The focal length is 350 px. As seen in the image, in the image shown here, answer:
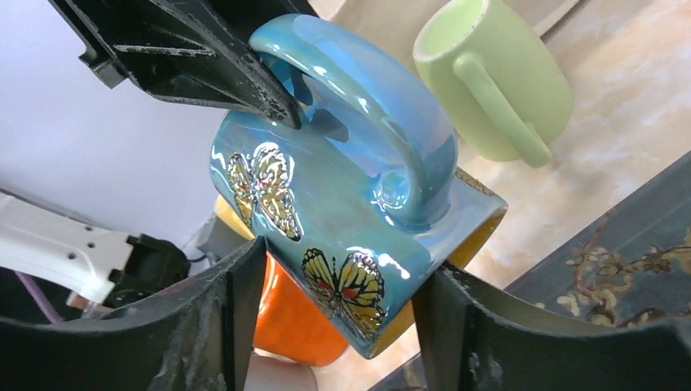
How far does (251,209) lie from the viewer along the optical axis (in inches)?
5.47

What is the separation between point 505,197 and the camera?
0.837 feet

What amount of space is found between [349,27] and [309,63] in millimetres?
216

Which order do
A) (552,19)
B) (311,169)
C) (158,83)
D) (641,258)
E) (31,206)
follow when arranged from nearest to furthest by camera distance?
1. (311,169)
2. (158,83)
3. (641,258)
4. (552,19)
5. (31,206)

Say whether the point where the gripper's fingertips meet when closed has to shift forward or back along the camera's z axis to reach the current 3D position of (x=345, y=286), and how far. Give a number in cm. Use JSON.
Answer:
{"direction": "back", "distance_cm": 3.6}

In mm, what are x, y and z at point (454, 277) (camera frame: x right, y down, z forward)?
(31, 23, 100)

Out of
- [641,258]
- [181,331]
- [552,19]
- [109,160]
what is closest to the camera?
[181,331]

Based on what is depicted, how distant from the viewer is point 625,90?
0.748 feet

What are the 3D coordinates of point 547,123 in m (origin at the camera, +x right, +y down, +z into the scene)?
(0.139, -0.051, 0.241)

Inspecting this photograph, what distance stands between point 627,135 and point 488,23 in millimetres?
110

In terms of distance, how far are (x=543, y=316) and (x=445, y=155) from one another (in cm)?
4.3

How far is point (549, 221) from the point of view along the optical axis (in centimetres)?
22.3

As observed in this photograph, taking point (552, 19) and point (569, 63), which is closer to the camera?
point (569, 63)

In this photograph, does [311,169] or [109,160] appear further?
[109,160]

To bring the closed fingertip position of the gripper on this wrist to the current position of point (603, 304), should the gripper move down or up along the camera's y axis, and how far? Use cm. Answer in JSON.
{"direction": "down", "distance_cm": 3.3}

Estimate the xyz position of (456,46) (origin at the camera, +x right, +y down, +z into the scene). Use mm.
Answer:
(66, -91, 210)

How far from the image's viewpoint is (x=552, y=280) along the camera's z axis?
195mm

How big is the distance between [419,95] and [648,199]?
163 millimetres

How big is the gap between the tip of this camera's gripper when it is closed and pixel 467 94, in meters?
0.143

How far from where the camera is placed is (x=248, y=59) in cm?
11.2

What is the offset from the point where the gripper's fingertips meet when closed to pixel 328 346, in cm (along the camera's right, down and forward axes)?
(-1.0, 10.3, 14.3)

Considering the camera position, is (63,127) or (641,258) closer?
(641,258)

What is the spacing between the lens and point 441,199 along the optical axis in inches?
3.89

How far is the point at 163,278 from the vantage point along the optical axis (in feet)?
1.301

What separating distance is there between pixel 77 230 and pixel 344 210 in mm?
380

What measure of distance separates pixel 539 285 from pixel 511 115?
9.9 cm

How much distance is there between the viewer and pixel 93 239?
14.61 inches
